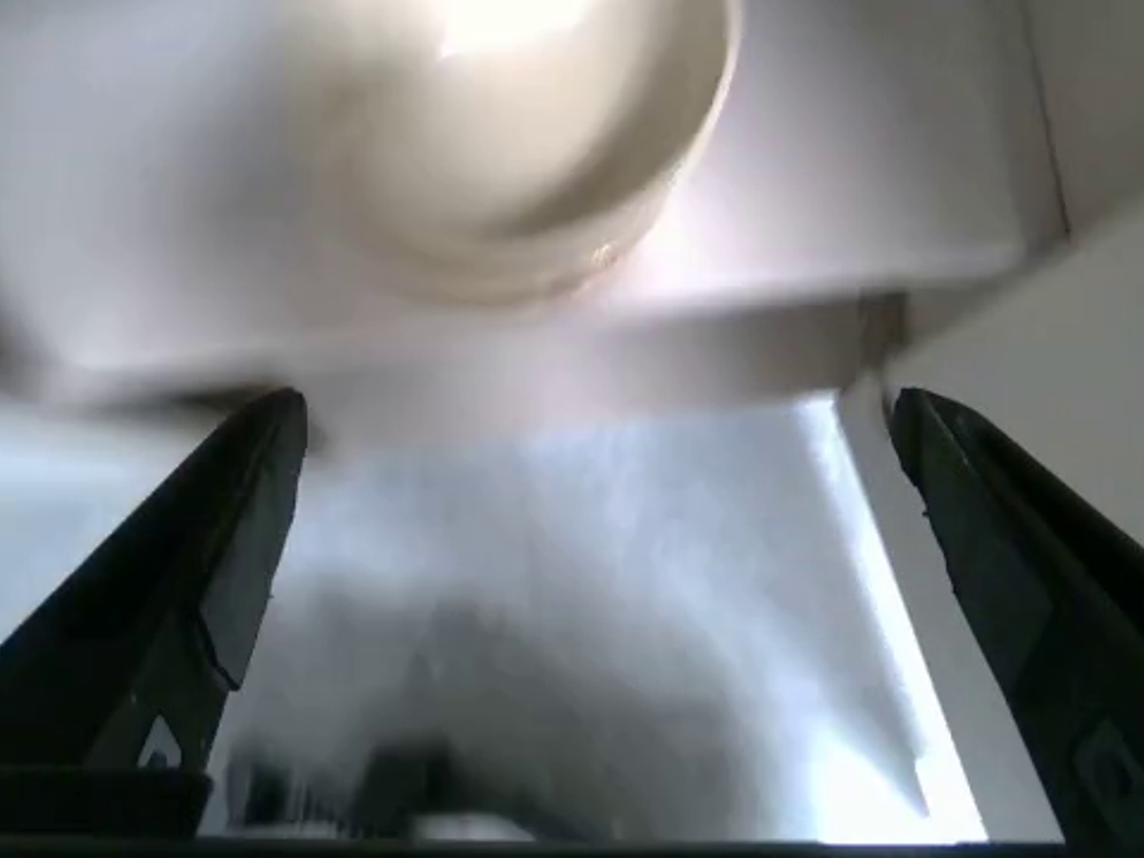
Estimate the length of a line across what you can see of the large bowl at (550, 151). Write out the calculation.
True size ≈ 15.1 cm
Opposite edges: (308, 151), (697, 151)
Size in the image = 697 − 308 = 389 px
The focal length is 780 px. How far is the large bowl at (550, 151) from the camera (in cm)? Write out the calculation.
Depth = focal length × true size ÷ size in the image = 780 × 15.1 ÷ 389 = 30.3 cm
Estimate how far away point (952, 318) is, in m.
0.370
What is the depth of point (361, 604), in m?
0.713
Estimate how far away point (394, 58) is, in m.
0.299
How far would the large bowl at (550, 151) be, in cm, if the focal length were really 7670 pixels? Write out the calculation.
Depth = focal length × true size ÷ size in the image = 7670 × 15.1 ÷ 389 = 297.7 cm
